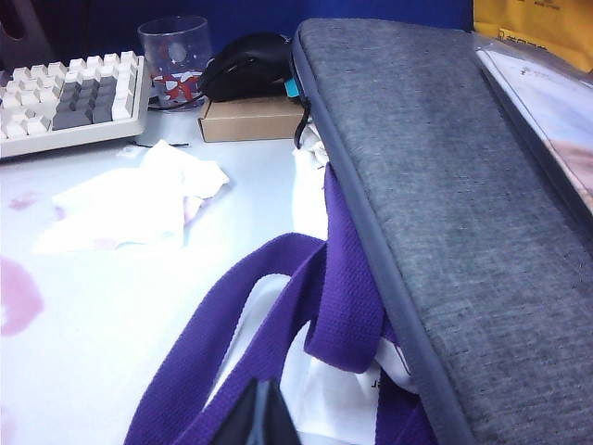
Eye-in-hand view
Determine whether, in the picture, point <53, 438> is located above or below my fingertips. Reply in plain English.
In the picture, point <53, 438> is below the fingertips.
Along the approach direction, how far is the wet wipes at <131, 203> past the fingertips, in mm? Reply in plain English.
The wet wipes at <131, 203> lie ahead of the gripper tips, along the gripper axis, by 257 mm.
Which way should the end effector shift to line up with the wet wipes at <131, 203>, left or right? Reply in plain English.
The side of the gripper that the wet wipes at <131, 203> is on is the left.
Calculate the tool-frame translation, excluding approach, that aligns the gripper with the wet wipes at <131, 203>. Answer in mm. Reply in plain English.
To line the gripper up with the wet wipes at <131, 203> in its own frame, it should move 145 mm to the left and 98 mm down.
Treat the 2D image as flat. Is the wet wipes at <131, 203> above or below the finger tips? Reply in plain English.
In the 2D image, the wet wipes at <131, 203> is above the finger tips.
